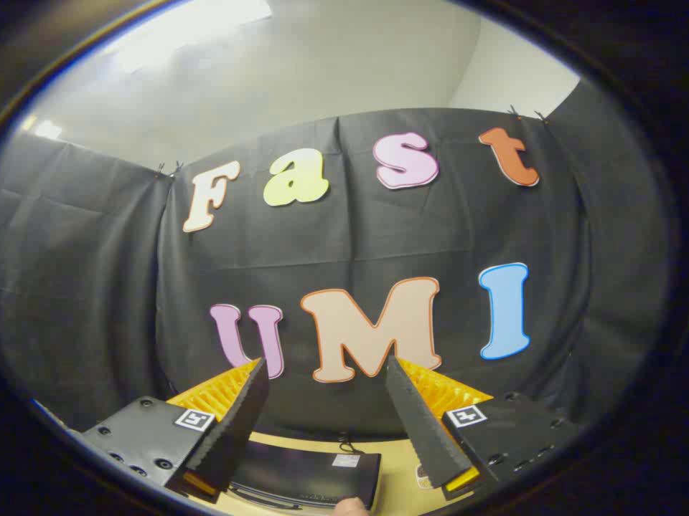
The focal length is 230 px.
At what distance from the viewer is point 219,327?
69.5 cm

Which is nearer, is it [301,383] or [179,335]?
[301,383]

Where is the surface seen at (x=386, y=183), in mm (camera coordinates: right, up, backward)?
(128, 256, -669)

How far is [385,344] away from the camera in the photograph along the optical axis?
578 mm

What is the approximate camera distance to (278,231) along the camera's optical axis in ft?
2.31

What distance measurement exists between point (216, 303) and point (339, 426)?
63.4cm

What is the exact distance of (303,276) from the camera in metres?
0.66

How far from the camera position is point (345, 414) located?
0.57 metres

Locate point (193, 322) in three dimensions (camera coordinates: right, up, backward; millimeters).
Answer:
(-565, -276, -721)

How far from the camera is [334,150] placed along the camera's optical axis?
724mm

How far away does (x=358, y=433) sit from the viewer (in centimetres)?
55.8

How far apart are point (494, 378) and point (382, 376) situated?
35.2 cm

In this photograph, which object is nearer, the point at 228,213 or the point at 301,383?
the point at 301,383

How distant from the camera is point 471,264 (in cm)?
57.5

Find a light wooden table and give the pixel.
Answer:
[399,469]

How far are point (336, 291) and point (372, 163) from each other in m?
0.47

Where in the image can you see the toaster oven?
(304, 474)

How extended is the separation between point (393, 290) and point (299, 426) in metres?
0.63
